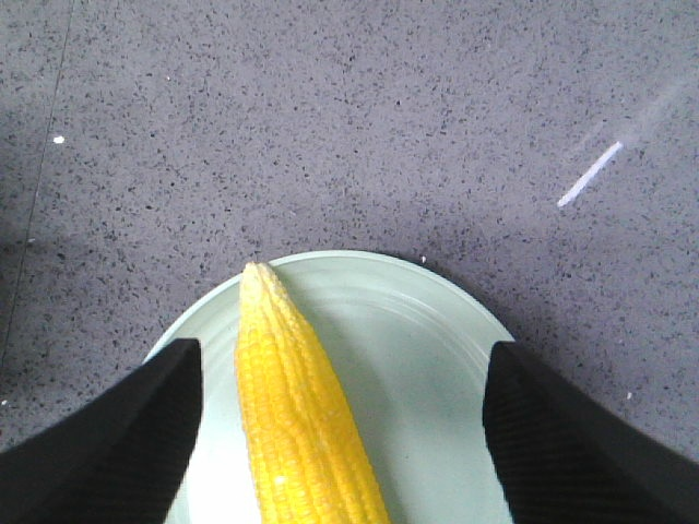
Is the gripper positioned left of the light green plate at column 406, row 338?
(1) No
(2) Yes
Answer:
2
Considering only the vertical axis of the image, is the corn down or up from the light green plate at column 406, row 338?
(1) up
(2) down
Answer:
2
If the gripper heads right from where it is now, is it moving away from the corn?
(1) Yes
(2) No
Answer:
1
